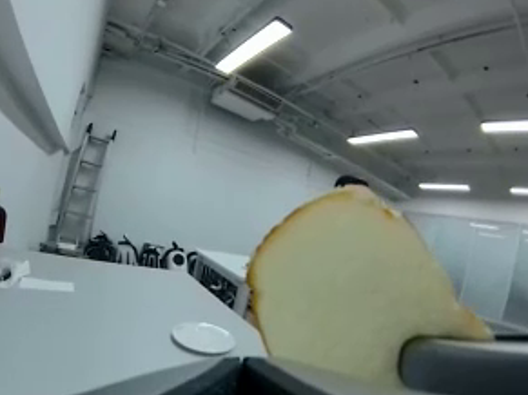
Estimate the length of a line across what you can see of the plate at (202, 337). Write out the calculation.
Real size ≈ 15.1 cm
Edges: (170, 336), (234, 342)
Apparent size = √((234 − 170)² + (342 − 336)²) = 64 px
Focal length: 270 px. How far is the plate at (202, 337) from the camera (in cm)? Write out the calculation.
Distance = focal length × real size ÷ apparent size = 270 × 15.1 ÷ 64 = 63.7 cm
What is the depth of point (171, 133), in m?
3.818
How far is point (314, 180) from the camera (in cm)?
532.3
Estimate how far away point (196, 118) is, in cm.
399.2
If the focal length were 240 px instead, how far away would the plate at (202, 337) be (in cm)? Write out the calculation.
Distance = focal length × real size ÷ apparent size = 240 × 15.1 ÷ 64 = 56.6 cm
